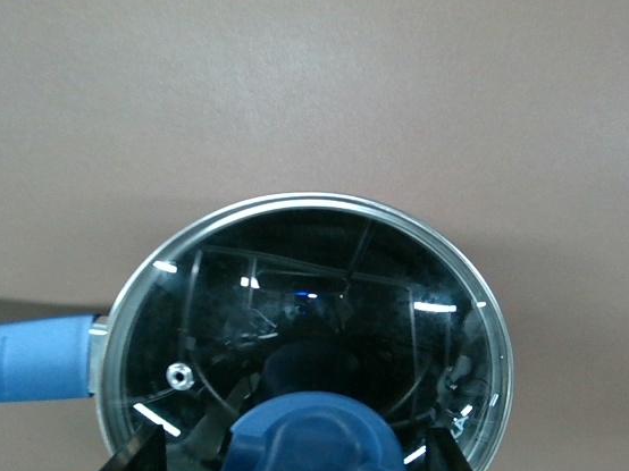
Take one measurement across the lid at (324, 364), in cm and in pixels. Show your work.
True size ≈ 17.9 cm
Edges: (102, 363), (511, 365)
Size in pixels = sqrt((511 - 102)^2 + (365 - 363)^2) = 409 px
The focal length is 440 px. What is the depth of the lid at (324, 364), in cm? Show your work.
Depth = focal length * true size / size in pixels = 440 * 17.9 / 409 = 19.3 cm
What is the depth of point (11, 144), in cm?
23.7
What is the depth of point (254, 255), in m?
0.184
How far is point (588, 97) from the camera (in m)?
0.245
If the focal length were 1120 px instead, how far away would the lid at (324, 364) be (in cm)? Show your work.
Depth = focal length * true size / size in pixels = 1120 * 17.9 / 409 = 49.0 cm
